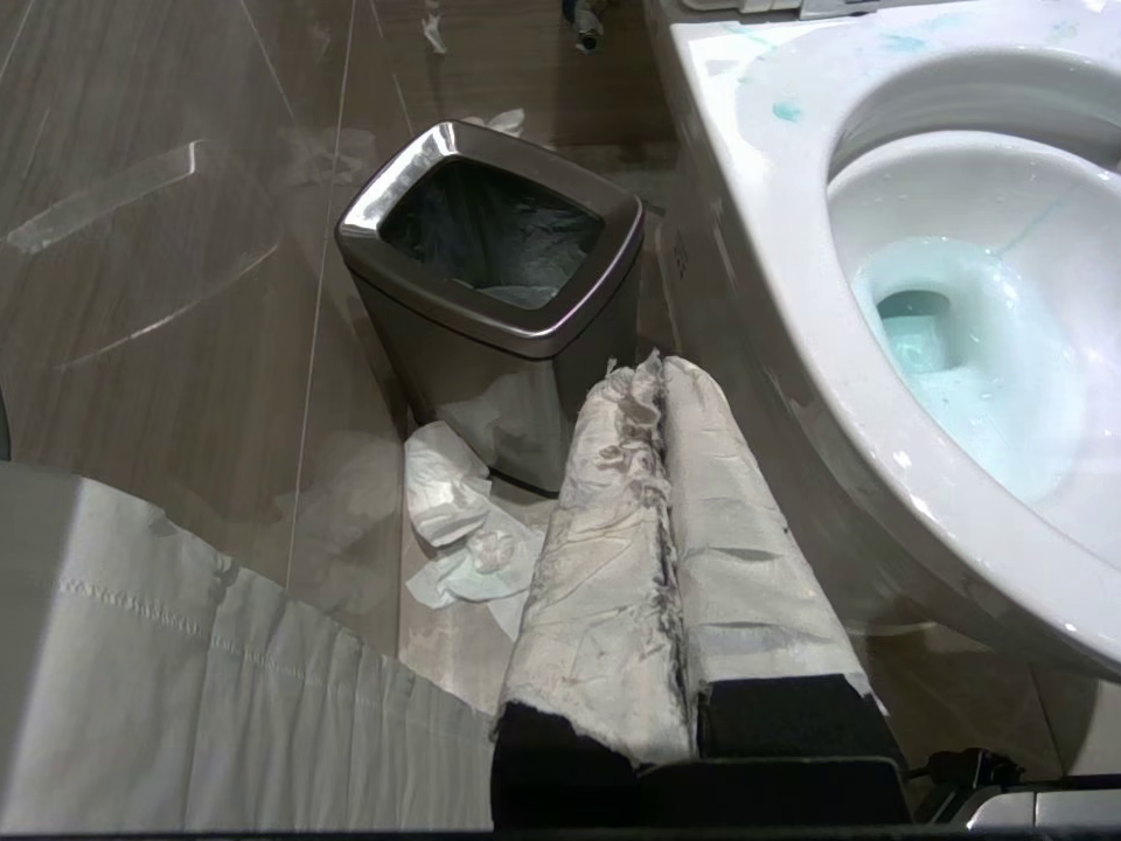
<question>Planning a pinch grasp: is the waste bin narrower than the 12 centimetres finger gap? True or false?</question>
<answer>False.</answer>
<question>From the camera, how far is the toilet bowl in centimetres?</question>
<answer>59.7</answer>
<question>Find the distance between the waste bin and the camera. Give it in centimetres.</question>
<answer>74.4</answer>
